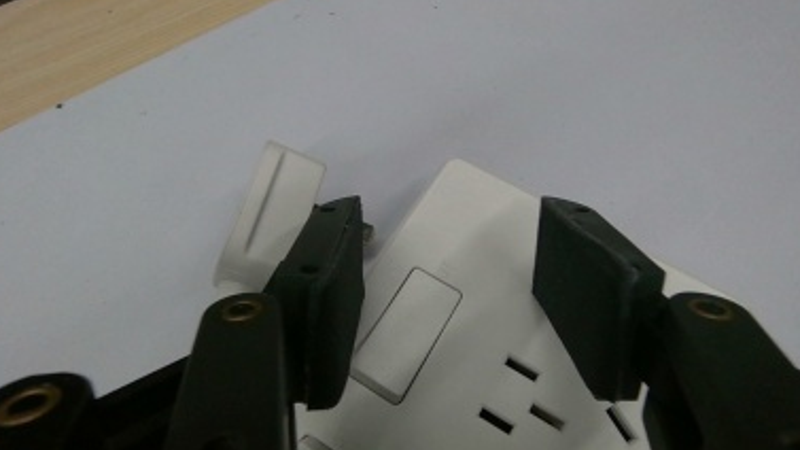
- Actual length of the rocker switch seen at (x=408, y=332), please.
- ~2.9 cm
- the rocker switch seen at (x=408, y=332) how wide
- ~1.3 cm
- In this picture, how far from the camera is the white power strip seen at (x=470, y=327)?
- ~10.5 cm
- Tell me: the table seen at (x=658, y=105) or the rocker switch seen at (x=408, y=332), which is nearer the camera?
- The rocker switch
